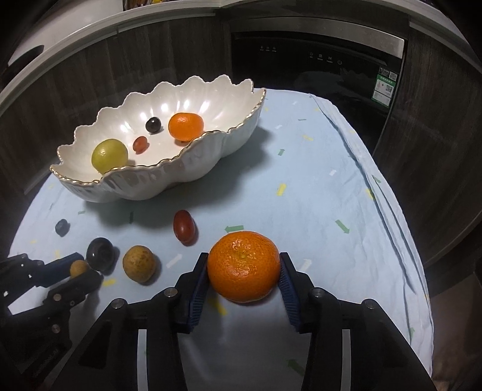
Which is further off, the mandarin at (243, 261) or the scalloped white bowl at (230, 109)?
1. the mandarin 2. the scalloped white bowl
2.

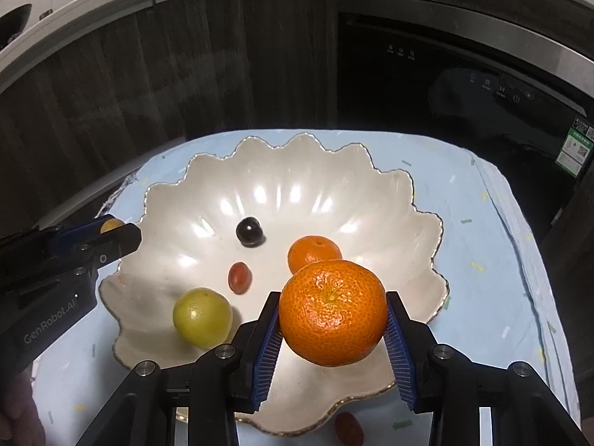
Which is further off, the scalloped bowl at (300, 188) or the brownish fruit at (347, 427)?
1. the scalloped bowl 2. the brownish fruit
1.

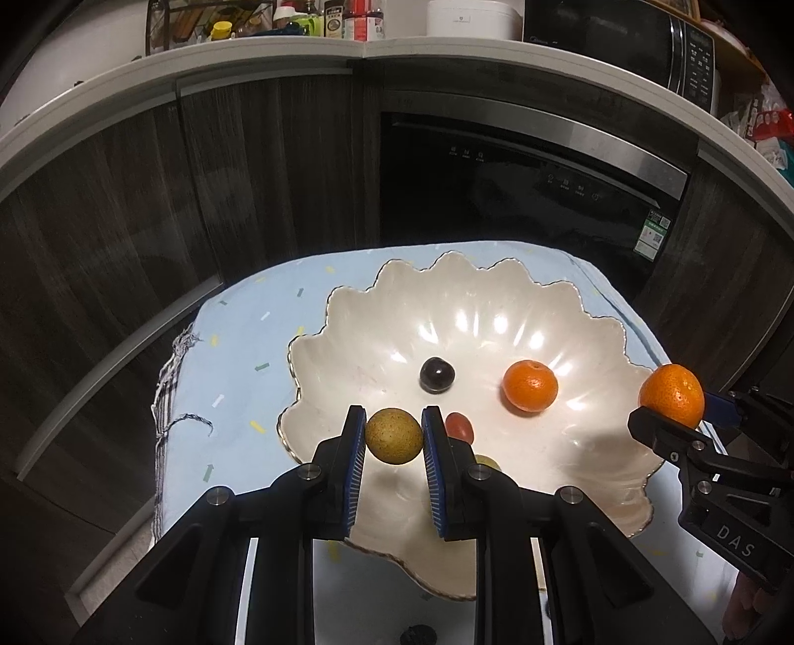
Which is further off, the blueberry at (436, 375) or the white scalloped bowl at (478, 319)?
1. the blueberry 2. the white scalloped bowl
2.

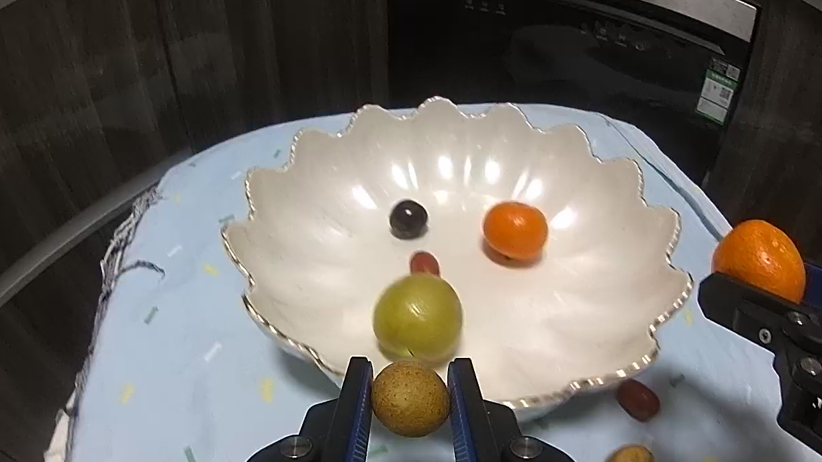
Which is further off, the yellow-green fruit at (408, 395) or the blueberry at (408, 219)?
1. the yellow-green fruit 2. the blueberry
2.

